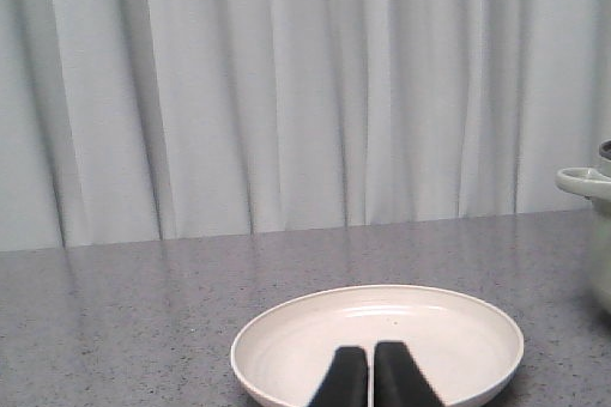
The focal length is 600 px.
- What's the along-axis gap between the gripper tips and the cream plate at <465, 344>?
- 0.269 m
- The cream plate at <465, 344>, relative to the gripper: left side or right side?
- right
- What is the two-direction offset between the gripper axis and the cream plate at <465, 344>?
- right: 0.075 m, down: 0.159 m
